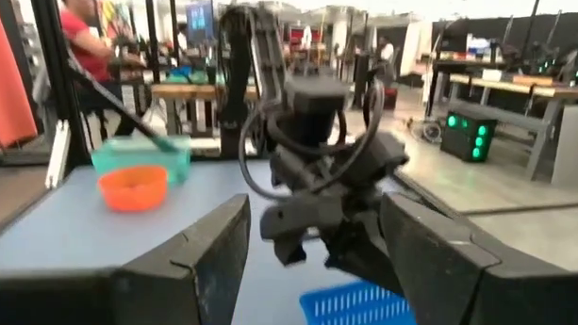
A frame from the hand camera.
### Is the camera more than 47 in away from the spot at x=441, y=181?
Yep.

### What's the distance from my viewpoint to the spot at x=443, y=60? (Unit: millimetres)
3497 mm.

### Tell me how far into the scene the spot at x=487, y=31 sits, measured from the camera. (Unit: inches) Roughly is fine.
139 in.

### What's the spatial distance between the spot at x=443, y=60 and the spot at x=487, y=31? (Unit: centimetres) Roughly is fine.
63 cm.

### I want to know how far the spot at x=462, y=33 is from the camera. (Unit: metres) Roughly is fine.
3.54 m.

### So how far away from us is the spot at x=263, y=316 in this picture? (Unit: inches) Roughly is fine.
13 in.

